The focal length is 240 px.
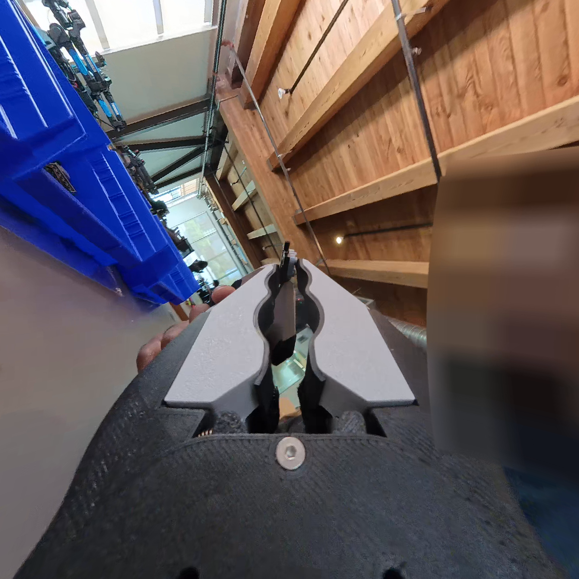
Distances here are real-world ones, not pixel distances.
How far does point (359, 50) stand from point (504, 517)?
10.518ft

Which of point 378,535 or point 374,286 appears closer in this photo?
point 378,535

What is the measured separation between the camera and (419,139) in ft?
8.166

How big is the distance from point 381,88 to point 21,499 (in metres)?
3.475

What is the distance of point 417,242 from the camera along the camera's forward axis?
124.80 inches

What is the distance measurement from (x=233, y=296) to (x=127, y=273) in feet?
1.486

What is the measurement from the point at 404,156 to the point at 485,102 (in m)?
0.827

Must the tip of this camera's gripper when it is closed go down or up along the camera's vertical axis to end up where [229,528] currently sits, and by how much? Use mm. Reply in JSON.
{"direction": "down", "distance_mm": 56}

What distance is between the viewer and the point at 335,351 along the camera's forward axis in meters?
0.078

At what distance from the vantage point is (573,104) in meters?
1.394

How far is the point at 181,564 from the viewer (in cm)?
3.8

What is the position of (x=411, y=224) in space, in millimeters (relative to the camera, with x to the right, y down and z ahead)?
(1557, -834, 3102)

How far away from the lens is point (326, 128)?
11.516 feet

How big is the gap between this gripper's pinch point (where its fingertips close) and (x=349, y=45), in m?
3.634

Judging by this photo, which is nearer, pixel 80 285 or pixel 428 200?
pixel 80 285

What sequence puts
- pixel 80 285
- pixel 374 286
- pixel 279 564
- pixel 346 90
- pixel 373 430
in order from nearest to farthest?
pixel 279 564, pixel 373 430, pixel 80 285, pixel 346 90, pixel 374 286

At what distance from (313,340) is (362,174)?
12.436 feet

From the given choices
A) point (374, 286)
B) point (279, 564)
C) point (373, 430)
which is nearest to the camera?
point (279, 564)

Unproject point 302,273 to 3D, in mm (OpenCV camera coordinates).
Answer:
(7, -8, 125)

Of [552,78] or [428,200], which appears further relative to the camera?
[428,200]

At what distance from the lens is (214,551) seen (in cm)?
3.9

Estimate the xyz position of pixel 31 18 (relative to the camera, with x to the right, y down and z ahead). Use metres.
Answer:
(-2.507, -2.633, 2.363)

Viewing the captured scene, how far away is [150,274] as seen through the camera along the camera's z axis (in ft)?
1.509

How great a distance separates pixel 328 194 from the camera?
166.72 inches

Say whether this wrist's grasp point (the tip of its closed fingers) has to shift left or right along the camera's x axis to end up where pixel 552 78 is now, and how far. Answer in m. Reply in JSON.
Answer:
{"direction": "right", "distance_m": 1.722}

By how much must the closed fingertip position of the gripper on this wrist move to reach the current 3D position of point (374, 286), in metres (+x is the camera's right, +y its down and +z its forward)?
(1.556, -0.048, 4.316)

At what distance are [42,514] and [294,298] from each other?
6.92 inches
